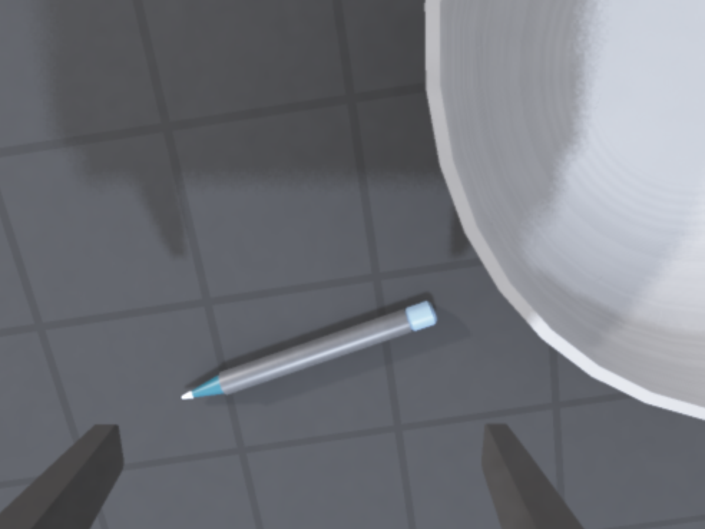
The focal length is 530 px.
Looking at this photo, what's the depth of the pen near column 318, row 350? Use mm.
174 mm
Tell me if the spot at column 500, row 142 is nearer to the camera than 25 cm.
yes
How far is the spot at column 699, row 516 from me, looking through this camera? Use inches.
7.9 in
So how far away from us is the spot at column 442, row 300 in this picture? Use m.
0.178 m
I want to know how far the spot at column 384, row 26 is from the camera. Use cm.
15.7 cm
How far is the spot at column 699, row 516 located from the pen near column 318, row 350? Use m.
0.162 m
